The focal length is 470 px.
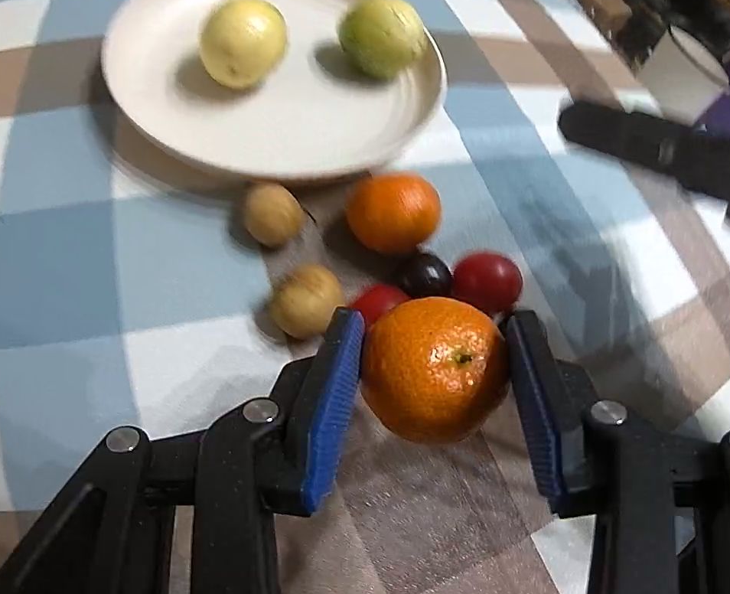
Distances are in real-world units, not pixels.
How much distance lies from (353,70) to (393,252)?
13.6 cm

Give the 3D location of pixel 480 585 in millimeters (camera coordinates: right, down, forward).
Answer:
(41, 122, 163)

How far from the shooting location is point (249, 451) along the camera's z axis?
0.250 feet

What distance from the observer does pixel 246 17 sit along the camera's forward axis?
0.650ft

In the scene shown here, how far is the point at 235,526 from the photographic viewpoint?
6.1 centimetres

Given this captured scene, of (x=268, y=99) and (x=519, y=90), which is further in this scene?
(x=519, y=90)

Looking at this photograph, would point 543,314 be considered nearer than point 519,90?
Yes

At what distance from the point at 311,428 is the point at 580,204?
0.823 feet

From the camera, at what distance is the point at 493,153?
270 millimetres

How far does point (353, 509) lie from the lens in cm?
16.9

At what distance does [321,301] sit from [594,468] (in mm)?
121

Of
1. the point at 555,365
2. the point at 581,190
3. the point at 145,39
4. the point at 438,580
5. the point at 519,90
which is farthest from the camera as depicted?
the point at 519,90

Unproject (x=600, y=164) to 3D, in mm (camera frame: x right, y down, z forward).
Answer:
(167, -91, 296)

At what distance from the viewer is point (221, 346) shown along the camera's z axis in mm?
183

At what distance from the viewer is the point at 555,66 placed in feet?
1.122

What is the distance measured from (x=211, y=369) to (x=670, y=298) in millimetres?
265

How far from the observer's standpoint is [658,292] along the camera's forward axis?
0.255 m

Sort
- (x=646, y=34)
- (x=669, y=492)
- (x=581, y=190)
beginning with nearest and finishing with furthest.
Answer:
1. (x=669, y=492)
2. (x=581, y=190)
3. (x=646, y=34)

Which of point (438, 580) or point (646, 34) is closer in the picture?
point (438, 580)

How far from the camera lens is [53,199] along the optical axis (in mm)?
185

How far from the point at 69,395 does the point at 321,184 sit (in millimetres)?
154

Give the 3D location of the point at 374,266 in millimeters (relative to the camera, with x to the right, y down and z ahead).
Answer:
(4, -14, 216)

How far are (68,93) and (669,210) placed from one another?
0.413m
